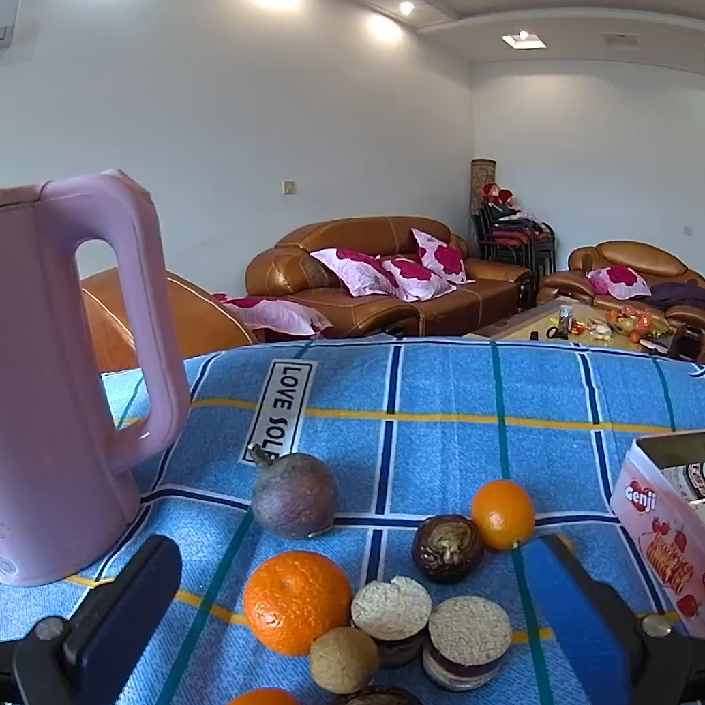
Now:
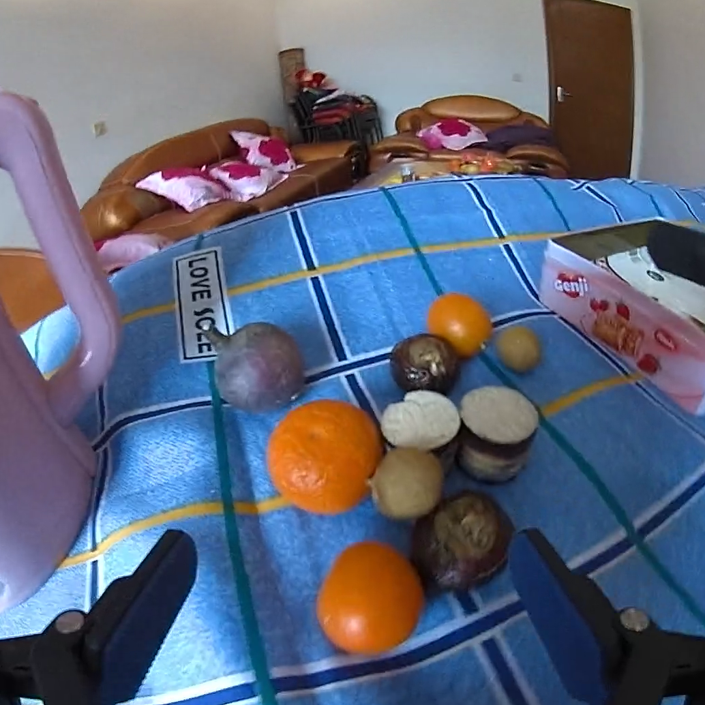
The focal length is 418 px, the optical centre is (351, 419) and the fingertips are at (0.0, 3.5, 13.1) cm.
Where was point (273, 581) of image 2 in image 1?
[206, 681]
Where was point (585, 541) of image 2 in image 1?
out of view
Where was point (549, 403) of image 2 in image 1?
[552, 628]
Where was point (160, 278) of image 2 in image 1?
[254, 374]
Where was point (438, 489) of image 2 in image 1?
[361, 678]
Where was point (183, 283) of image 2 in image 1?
[271, 387]
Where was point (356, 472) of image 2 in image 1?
[306, 631]
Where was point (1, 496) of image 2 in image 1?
[39, 507]
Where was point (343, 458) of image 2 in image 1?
[297, 615]
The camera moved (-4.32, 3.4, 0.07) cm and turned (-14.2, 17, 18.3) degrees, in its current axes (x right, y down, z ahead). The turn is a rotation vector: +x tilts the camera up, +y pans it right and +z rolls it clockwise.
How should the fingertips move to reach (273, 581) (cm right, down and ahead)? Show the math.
Match in image 1: (206, 681)
Lens distortion: significant, but it mostly cancels in the depth
Corrected for the turn = (206, 681) rotated by (14.2, -17, -18.3) degrees = (159, 626)
Parallax in x = 159 - 273 = -114 px
Pixels from centre = 159 - 351 = -192 px
Depth = (focal length * move right - pixels from centre * move ahead) / parallax = (418 * (-4.32) - (-192) * 0.07) / (-114) = (-1805.76 - (-13.44)) / (-114) = -1792.32 / (-114) = 15.7 cm
Right of the camera ≈ -3.1 cm
Down from the camera ≈ 6.6 cm
From the fingertips = (right, down, depth) - fingertips = (-3.1, 6.6, 15.7) - (0.0, 3.5, 13.1) = (-3.1, 3.1, 2.6) cm
Between the fingers? no
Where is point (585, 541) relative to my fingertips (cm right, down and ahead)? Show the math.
Match in image 1: out of view, so can't triangulate
Depth by eye ≈ 14.4 cm
Right of the camera ≈ 9.4 cm
Down from the camera ≈ 4.9 cm
From the fingertips = (right, down, depth) - fingertips = (9.4, 4.9, 14.4) - (0.0, 3.5, 13.1) = (9.4, 1.4, 1.3) cm
Between the fingers? no
